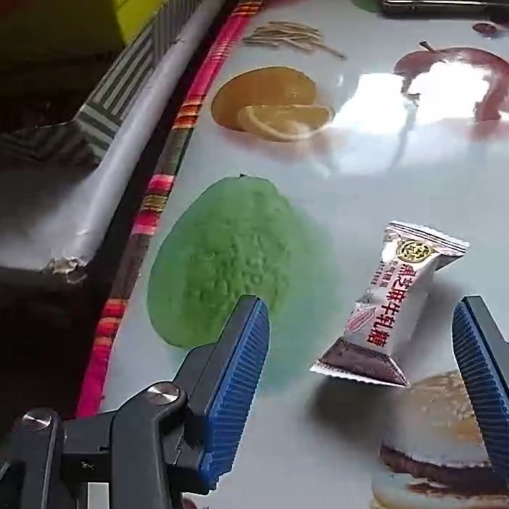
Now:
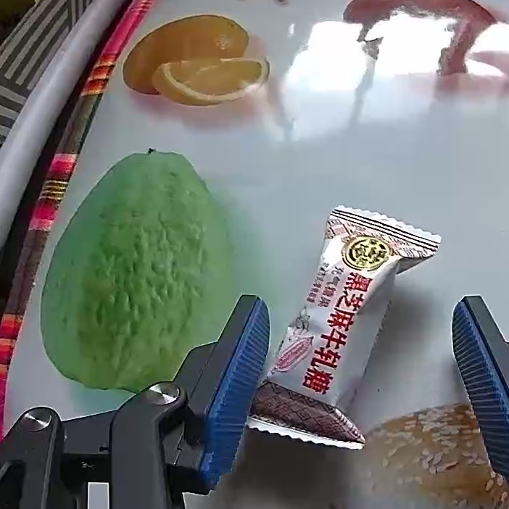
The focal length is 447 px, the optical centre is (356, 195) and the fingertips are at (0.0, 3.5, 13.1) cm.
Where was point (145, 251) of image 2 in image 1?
[240, 250]
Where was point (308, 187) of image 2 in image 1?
[368, 205]
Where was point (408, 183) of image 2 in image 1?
[445, 205]
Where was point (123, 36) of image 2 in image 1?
[206, 80]
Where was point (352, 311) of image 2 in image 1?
[404, 289]
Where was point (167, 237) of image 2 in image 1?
[257, 240]
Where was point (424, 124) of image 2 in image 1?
[459, 160]
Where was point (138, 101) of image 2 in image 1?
[226, 136]
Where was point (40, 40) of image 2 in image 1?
[131, 78]
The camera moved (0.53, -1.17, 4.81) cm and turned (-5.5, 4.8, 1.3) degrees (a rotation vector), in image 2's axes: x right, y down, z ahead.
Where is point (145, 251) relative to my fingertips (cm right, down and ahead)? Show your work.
Match in image 1: (240, 250)
Lens distortion: too large to triangulate
Estimated depth ~ 13.9 cm
Right of the camera ~ -7.2 cm
Down from the camera ~ 1.9 cm
Offset = (right, down, depth) - fingertips = (-7.2, 1.9, 13.9) - (0.0, 3.5, 13.1) = (-7.2, -1.6, 0.8) cm
Between the fingers? no
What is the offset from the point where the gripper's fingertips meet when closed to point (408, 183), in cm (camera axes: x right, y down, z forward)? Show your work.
Match in image 1: (445, 205)
Lens distortion: small
Corrected for the turn = (445, 205) rotated by (5.5, -4.8, -1.3) degrees = (406, 161)
Disparity in y = 161 - 183 = -22 px
Pixels from centre = 161 - 195 = -34 px
Depth = (focal length * move down - pixels from centre * move ahead) / disparity = (447 * (-1.17) - (-34) * 4.81) / (-22) = (-522.99 - (-163.54)) / (-22) = -359.45 / (-22) = 16.3 cm
Right of the camera = (x - centre x) * depth / focal length = (408 - 356) * 16.3 / 447 = 1.9 cm
Down from the camera = (y - centre y) * depth / focal length = (183 - 195) * 16.3 / 447 = -0.4 cm
Offset = (right, down, depth) - fingertips = (1.9, -0.4, 16.3) - (0.0, 3.5, 13.1) = (1.9, -3.9, 3.2) cm
Between the fingers? no
